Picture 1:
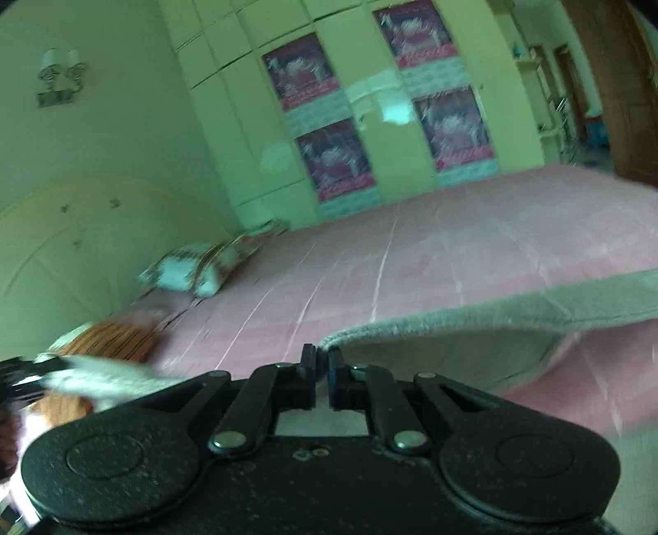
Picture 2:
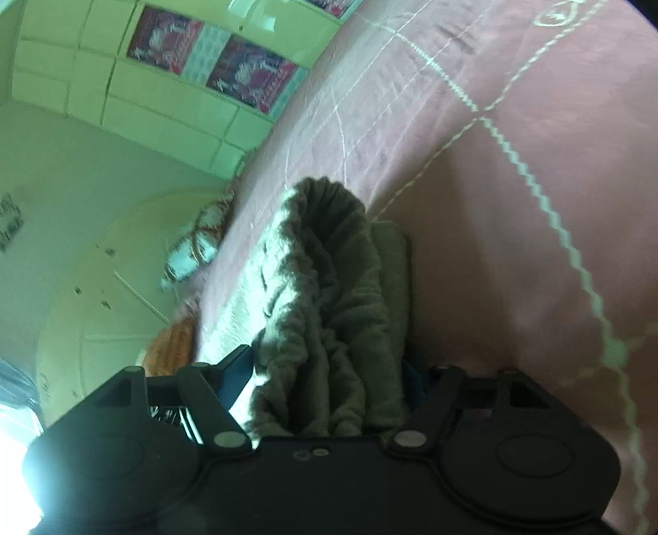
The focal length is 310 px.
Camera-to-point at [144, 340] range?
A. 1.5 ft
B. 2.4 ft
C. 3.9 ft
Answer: C.
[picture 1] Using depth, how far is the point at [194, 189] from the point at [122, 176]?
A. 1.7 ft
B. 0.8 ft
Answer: A.
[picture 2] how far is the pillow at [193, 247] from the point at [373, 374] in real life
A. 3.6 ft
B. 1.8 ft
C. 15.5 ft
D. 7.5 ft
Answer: A.
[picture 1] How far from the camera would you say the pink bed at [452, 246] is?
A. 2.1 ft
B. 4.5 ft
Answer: A.
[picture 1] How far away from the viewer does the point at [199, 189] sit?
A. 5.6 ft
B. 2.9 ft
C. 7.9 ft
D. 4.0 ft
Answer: A.
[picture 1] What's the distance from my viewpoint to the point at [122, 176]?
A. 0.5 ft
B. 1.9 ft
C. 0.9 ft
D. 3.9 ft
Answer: D.
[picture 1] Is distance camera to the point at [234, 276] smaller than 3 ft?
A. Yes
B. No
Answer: B.
